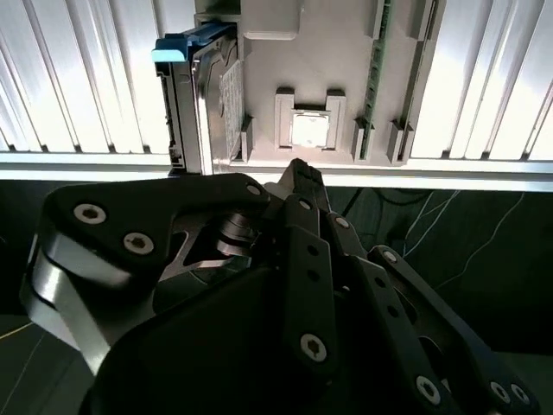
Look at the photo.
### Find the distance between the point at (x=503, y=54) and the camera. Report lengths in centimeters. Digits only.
29.8

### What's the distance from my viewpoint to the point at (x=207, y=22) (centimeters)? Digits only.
25.7

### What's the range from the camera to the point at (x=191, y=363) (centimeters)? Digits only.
6.0

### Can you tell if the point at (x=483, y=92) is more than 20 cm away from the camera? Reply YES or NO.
YES

